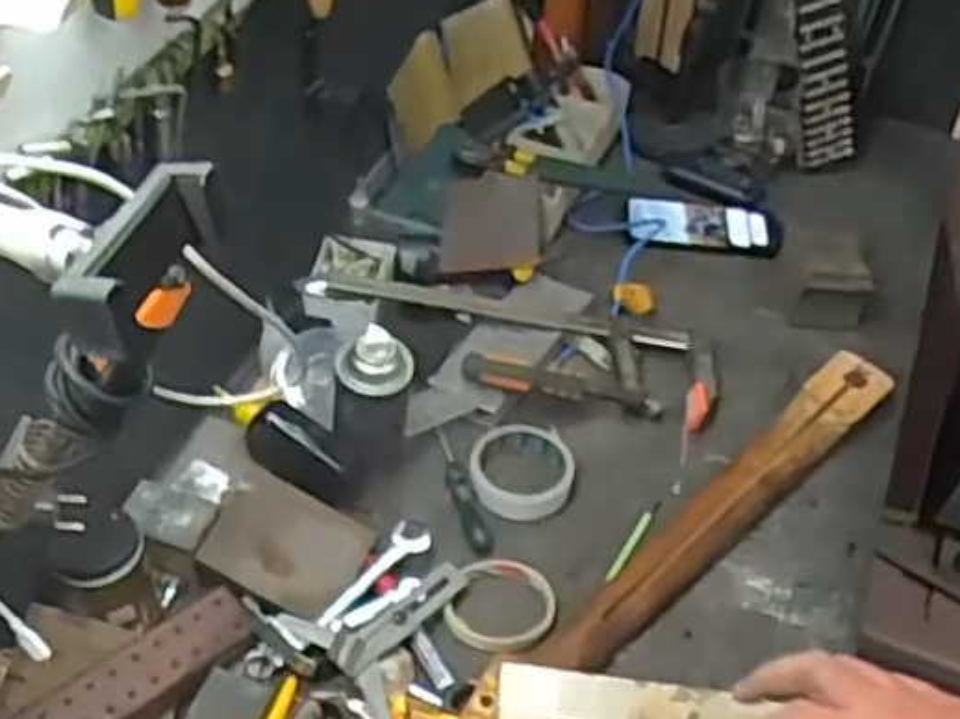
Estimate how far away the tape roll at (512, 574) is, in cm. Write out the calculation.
Opposite edges: (443, 610), (557, 610)
Actual size: about 9.2 cm
Size in pixels = 557 - 443 = 114 px
Focal length: about 1100 px
Depth = focal length * actual size / size in pixels = 1100 * 9.2 / 114 = 88.8 cm
